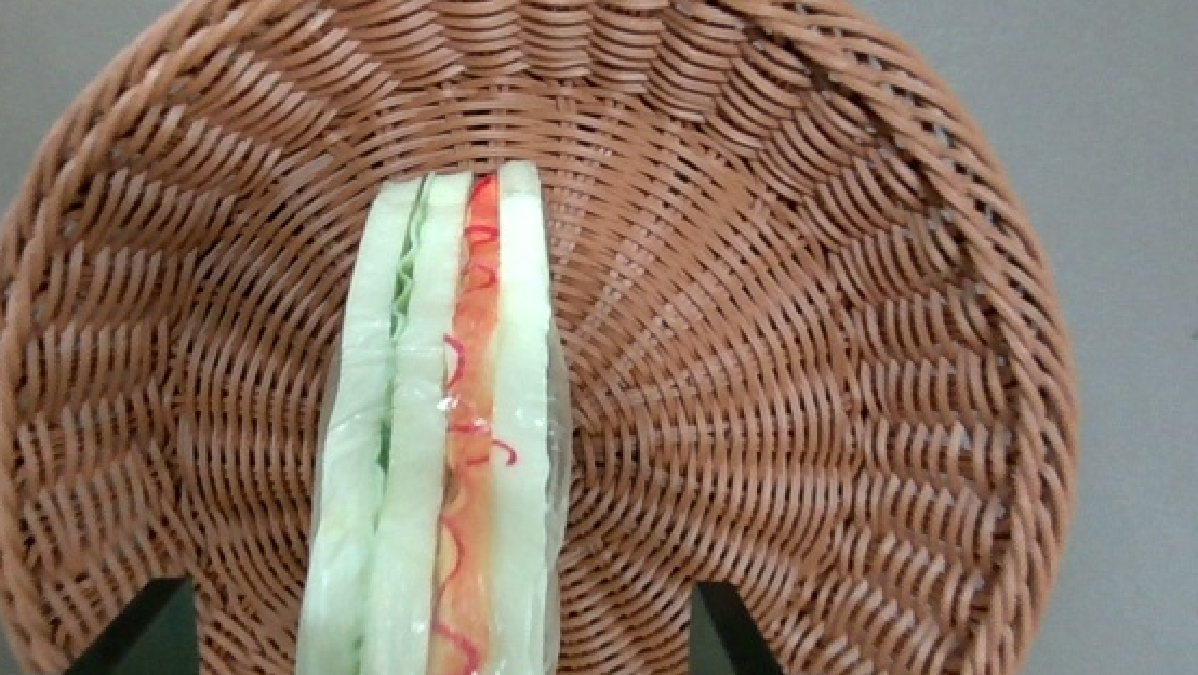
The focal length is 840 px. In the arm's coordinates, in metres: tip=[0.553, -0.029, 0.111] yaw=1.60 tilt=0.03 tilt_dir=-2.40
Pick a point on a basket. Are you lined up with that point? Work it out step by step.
Basket: at (816, 345)
Spot straight below the gripper: (449, 593)
Offset right in the image ≈ 0.105 m
Offset up in the image ≈ 0.031 m
Image right, in the arm's axes = (cos(yaw), sin(yaw)) = (cos(1.60), sin(1.60)) = (-0.029, 1.000)
Image up, in the arm's axes = (-sin(yaw), cos(yaw)) = (-1.000, -0.029)
Move = offset right × image right + offset up × image up = 0.105 × (-0.029, 1.000) + 0.031 × (-1.000, -0.029) = (-0.034, 0.104) m
Target = tip + move = (0.553, -0.029) + (-0.034, 0.104) = (0.519, 0.075) m
Length of the move = √((-0.034)² + 0.104²) = 0.109 m
Lined up (within 0.02 m)? 0.109 ≥ 0.02, so no
